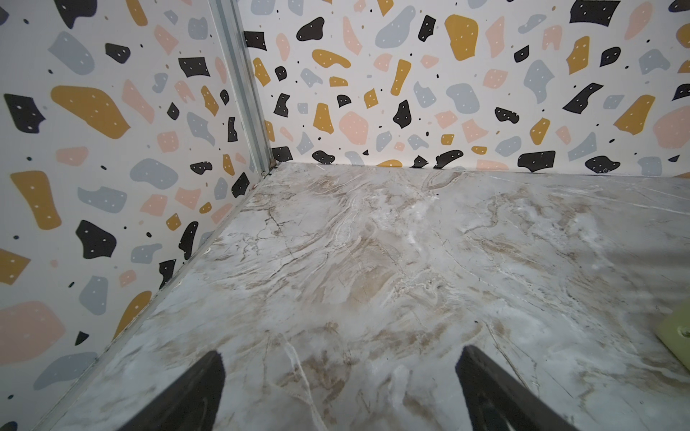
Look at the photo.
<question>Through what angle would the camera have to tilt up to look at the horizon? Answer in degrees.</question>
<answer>37</answer>
